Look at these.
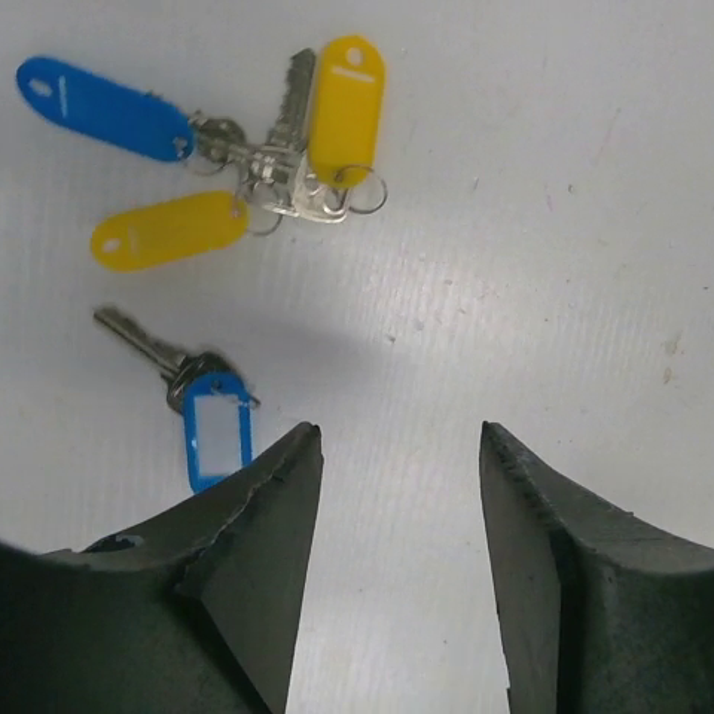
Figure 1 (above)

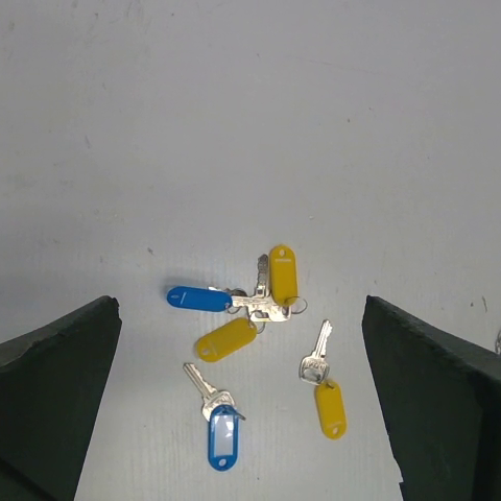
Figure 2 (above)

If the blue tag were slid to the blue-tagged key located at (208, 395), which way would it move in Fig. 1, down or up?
Down
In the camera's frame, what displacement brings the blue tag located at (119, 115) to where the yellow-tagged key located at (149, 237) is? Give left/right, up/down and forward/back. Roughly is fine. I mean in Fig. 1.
Right 0 cm, then down 3 cm, then forward 1 cm
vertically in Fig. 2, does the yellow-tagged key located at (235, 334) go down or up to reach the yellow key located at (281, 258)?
Up
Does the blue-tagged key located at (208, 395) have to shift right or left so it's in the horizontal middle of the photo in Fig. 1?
Right
